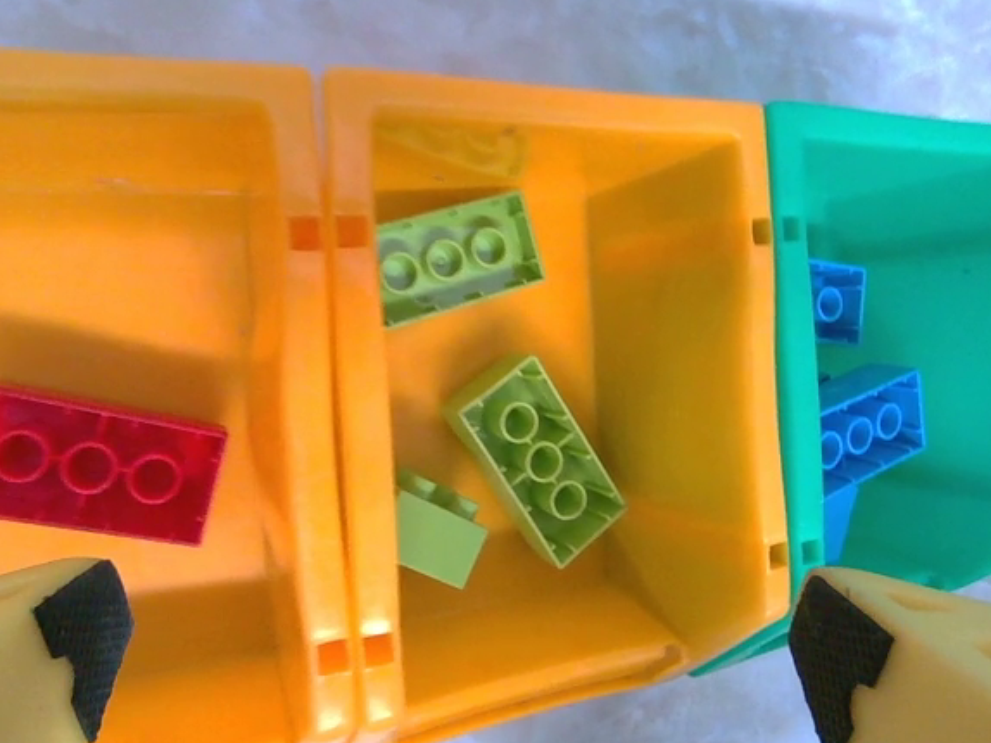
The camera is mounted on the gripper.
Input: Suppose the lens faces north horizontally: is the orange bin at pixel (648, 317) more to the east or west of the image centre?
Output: East.
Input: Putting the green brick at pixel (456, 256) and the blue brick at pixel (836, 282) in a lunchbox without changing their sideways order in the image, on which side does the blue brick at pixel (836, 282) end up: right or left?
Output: Right.
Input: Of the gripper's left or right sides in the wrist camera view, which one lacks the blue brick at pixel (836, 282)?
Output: Left.
